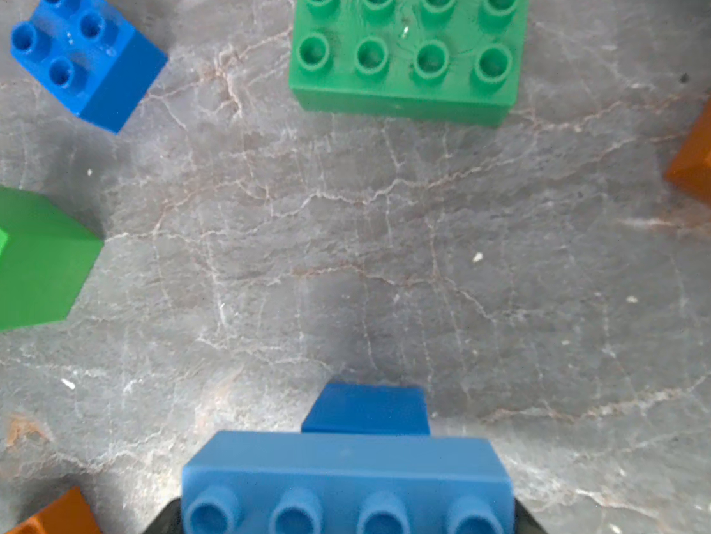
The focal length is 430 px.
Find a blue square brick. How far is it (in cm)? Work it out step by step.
Position in the image: (88, 47)
Opposite edges: (50, 92), (119, 13)
Size in pixels = sqrt((119 - 50)^2 + (92 - 13)^2) = 105 px
Physical size: about 3.1 cm
Distance from the camera = focal length * physical size / size in pixels = 430 * 3.1 / 105 = 12.7 cm
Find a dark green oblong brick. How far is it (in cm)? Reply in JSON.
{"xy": [405, 44], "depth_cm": 11.8}
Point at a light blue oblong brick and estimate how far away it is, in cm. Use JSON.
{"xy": [346, 490], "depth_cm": 8.1}
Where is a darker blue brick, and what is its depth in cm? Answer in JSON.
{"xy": [366, 410], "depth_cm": 12.2}
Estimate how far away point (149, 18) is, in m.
0.149
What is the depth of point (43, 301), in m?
0.141
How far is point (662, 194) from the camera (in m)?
0.128
